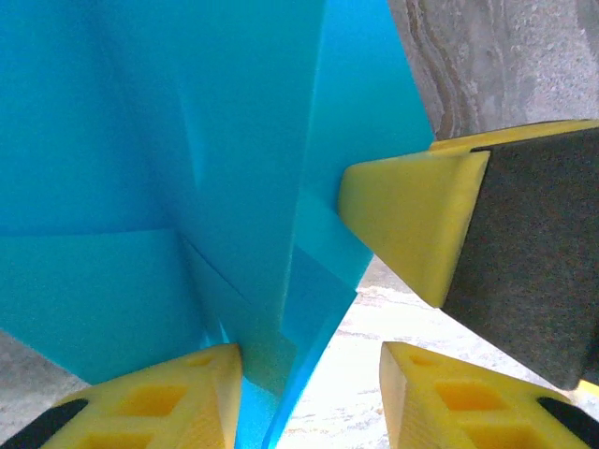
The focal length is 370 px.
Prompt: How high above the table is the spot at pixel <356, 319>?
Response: about 0.000m

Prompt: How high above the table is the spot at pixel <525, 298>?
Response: about 0.065m

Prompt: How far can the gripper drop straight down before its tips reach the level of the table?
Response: about 0.029m

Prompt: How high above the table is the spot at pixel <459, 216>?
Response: about 0.051m

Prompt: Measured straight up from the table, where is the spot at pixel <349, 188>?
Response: about 0.016m

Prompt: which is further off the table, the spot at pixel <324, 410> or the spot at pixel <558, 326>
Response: the spot at pixel <558, 326>

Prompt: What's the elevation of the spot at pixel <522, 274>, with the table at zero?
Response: about 0.063m

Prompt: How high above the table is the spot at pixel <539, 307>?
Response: about 0.067m

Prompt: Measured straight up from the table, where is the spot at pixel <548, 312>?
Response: about 0.069m

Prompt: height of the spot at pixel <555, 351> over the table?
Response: about 0.071m

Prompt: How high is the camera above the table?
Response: about 0.096m

